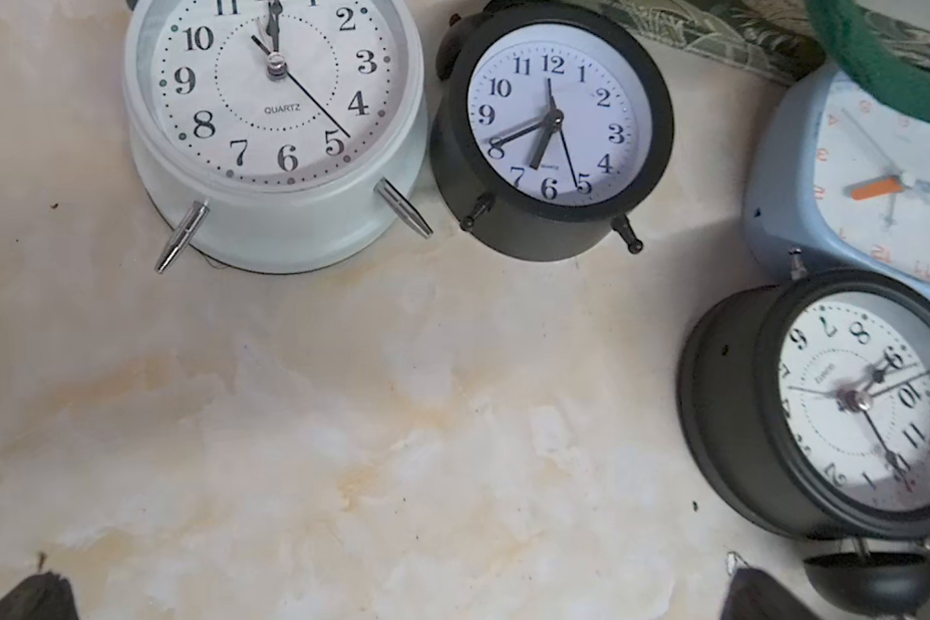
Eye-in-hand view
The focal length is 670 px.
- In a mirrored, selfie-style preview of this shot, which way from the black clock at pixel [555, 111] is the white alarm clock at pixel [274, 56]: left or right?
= right
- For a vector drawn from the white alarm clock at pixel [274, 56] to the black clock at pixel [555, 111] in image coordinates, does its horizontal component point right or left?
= right
